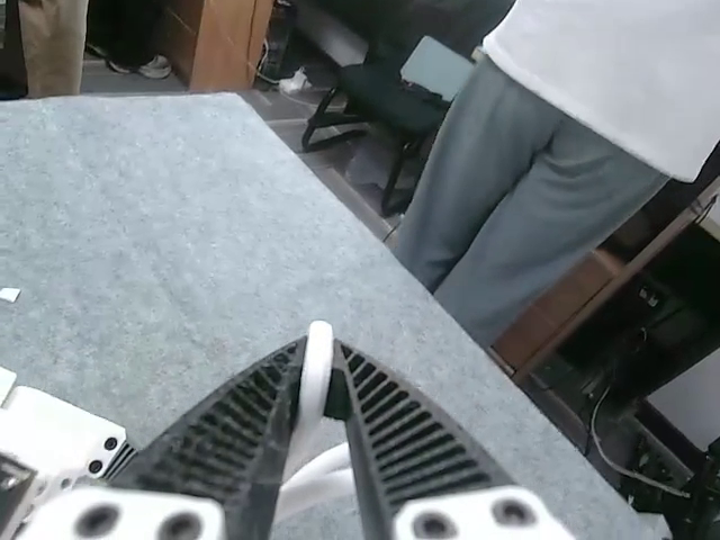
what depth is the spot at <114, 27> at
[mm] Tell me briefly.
Roughly 1950mm from the viewpoint.
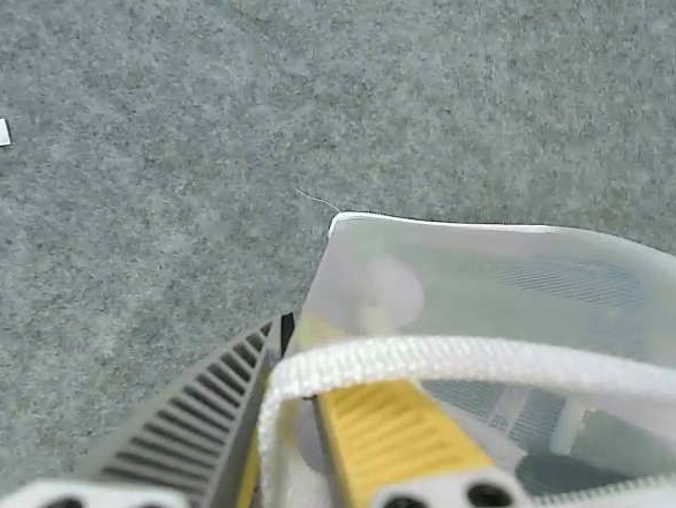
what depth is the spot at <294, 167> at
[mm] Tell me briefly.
Roughly 262mm from the viewpoint.
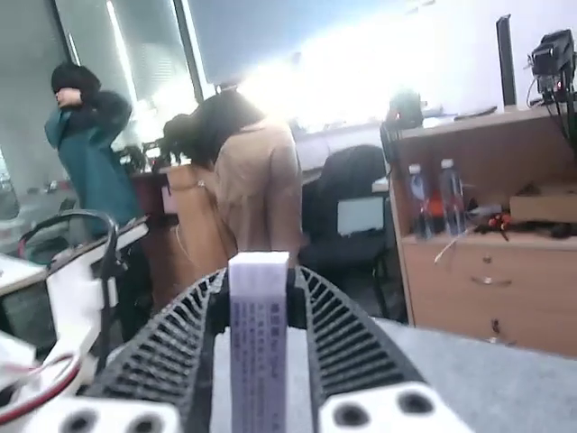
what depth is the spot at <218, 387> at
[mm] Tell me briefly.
Roughly 480mm from the viewpoint.
